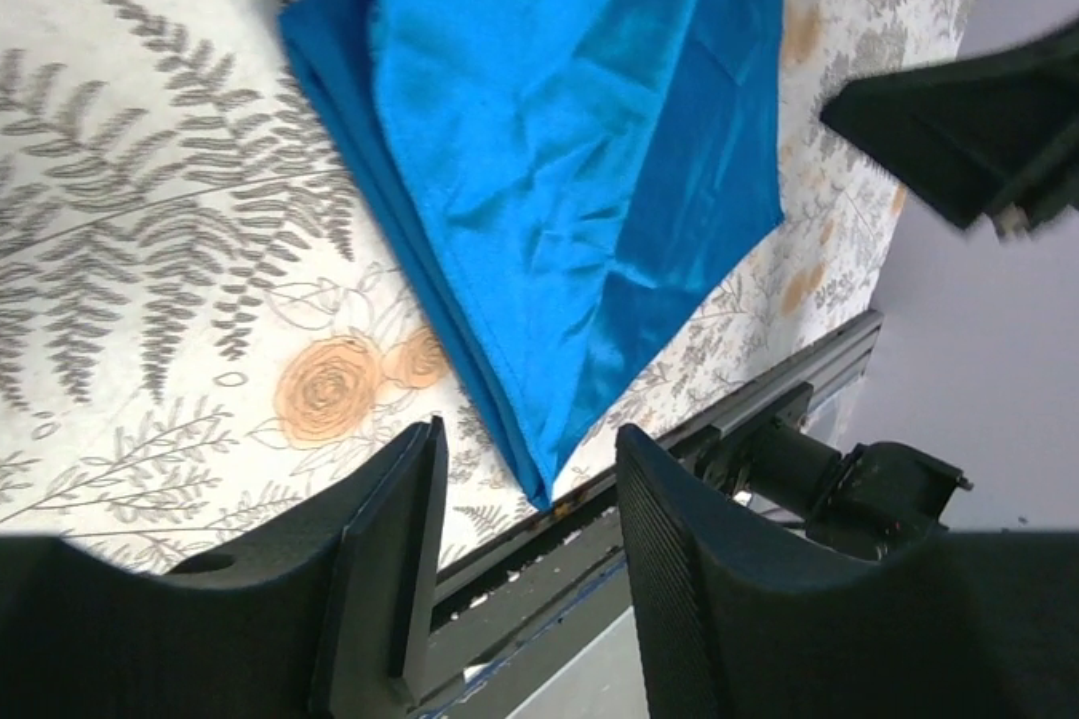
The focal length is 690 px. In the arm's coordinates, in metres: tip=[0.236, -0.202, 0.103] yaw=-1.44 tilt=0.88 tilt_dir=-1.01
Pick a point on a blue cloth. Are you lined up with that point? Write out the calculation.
Blue cloth: at (539, 87)
Where the gripper would land if it went straight down: (295, 295)
Gap right in the image ≈ 0.095 m
Gap up in the image ≈ 0.048 m
Image right, in the arm's axes = (cos(yaw), sin(yaw)) = (cos(-1.44), sin(-1.44)) = (0.130, -0.991)
Image up, in the arm's axes = (-sin(yaw), cos(yaw)) = (0.991, 0.130)
Move = gap right · image right + gap up · image up = 0.095 · (0.130, -0.991) + 0.048 · (0.991, 0.130) = (0.060, -0.088) m
Target = tip + move = (0.236, -0.202) + (0.060, -0.088) = (0.296, -0.290) m
Length of the move = √(0.060² + (-0.088)²) = 0.107 m
Lined up (within 0.02 m)? 0.107 ≥ 0.02, so no
